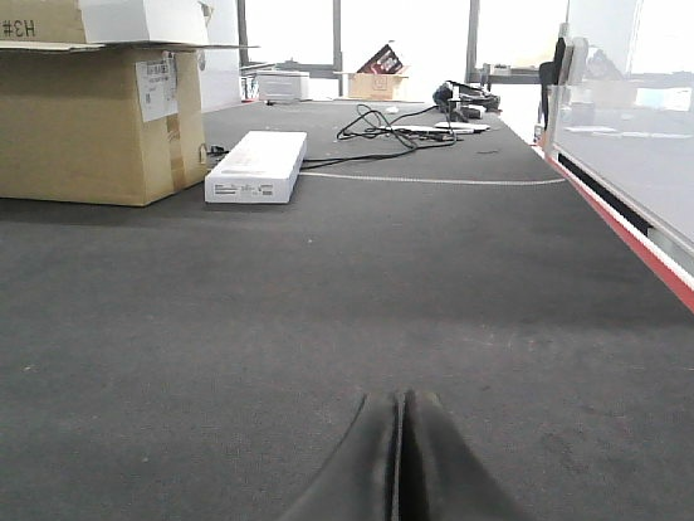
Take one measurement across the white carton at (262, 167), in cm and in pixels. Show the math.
Real size ≈ 14.6 cm
Edge pixels: (216, 167), (299, 167)
Apparent size = 299 - 216 = 83 px
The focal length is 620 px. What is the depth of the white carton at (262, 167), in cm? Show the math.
Distance = focal length * real size / apparent size = 620 * 14.6 / 83 = 109.1 cm
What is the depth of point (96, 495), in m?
0.367
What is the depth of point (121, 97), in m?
0.935
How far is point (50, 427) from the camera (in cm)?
42.9
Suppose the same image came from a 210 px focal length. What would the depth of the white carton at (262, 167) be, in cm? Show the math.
Distance = focal length * real size / apparent size = 210 * 14.6 / 83 = 36.9 cm
